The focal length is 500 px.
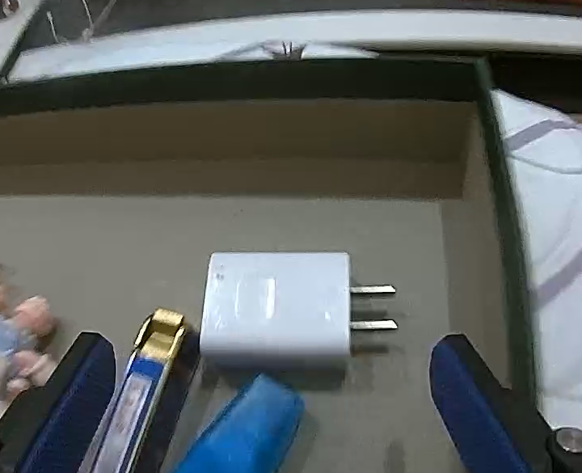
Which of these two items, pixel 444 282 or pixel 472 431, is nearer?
pixel 472 431

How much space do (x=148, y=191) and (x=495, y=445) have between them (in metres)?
0.176

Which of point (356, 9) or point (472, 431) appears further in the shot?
point (356, 9)

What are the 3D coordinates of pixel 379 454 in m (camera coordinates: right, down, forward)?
(0.029, 0.071, 0.151)

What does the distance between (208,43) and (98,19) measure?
0.873 feet

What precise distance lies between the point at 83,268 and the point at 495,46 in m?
0.726

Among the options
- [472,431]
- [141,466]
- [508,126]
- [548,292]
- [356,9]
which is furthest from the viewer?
[356,9]

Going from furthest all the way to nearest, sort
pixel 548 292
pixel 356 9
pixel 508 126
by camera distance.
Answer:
1. pixel 356 9
2. pixel 508 126
3. pixel 548 292

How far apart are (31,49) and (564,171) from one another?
3.121 feet

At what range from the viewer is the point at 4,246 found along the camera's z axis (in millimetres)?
208

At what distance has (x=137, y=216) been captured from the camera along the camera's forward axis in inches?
8.19

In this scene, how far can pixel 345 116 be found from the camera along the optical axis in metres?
0.183

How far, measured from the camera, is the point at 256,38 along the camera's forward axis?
0.748 meters

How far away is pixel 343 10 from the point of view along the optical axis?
766 mm

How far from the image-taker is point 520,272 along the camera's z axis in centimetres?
12.2

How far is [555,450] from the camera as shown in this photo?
0.072 m

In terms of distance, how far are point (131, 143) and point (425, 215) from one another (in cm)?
12.6

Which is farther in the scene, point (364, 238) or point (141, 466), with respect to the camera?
point (364, 238)

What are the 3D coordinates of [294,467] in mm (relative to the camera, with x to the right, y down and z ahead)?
(2, 76, 151)

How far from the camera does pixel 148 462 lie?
0.141 m

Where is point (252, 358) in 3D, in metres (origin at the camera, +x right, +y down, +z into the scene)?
(-0.012, 0.039, 0.155)

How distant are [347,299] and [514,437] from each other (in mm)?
84

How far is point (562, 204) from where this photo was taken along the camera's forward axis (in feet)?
0.613
